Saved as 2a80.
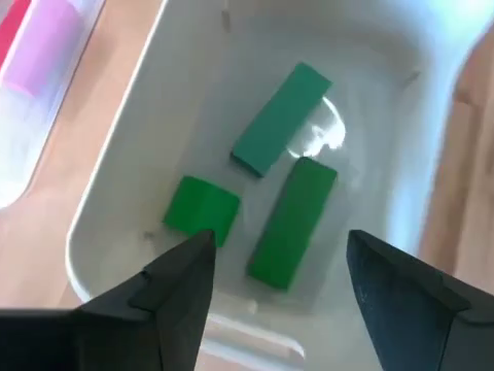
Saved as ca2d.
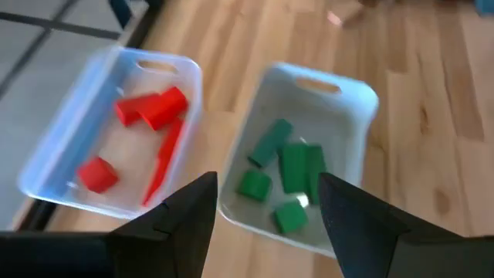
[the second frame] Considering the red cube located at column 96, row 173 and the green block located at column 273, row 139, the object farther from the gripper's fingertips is the red cube.
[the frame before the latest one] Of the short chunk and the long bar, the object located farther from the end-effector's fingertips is the long bar.
